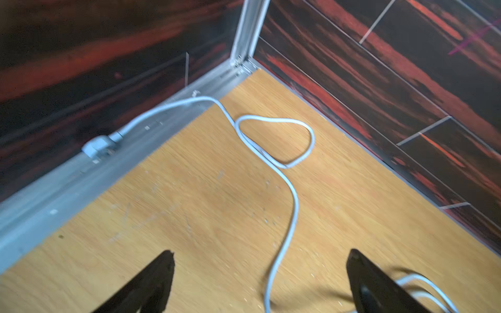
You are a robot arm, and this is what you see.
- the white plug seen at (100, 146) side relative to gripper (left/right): left
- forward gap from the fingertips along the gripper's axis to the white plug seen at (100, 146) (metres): 0.176
